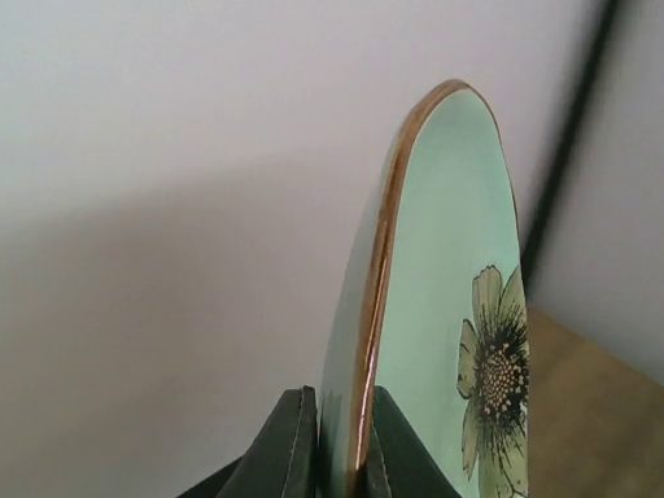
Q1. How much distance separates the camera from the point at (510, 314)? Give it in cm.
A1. about 22.2 cm

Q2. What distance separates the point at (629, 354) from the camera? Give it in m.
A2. about 0.688 m

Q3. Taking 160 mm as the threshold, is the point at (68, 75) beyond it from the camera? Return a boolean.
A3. true

